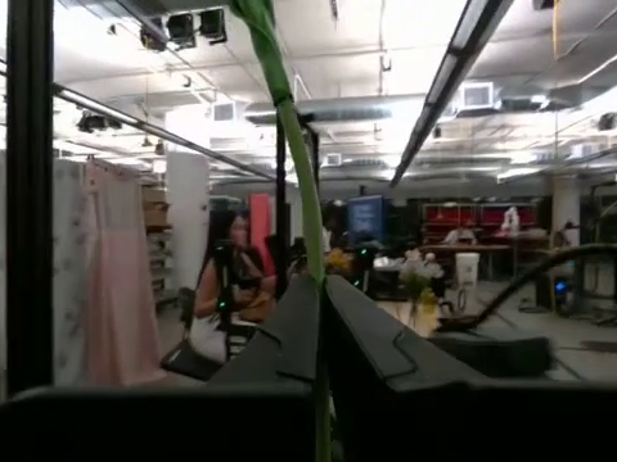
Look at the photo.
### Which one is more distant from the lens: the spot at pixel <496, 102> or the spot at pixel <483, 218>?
It's the spot at pixel <483, 218>.

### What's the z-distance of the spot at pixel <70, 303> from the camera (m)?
Close to 2.67 m.

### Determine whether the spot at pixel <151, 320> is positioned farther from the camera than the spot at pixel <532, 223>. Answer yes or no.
No.

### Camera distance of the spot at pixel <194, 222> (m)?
5.75 m or so.

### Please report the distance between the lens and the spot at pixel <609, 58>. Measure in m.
It's roughly 4.52 m from the lens.

